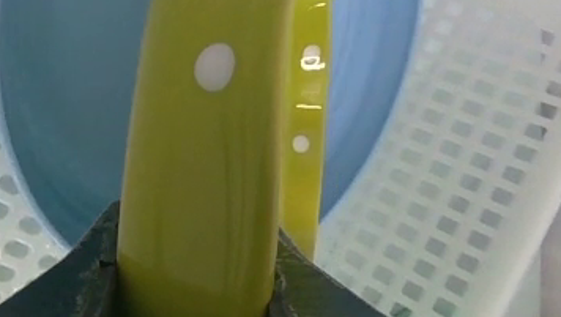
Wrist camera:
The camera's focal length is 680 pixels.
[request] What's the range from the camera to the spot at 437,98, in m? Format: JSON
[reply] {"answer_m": 0.319}
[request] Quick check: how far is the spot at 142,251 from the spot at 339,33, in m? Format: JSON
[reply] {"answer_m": 0.218}
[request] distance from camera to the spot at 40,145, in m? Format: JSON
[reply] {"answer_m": 0.203}
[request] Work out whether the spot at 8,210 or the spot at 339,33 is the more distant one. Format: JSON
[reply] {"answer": "spot at 339,33"}
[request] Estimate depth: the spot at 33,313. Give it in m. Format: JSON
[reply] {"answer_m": 0.086}
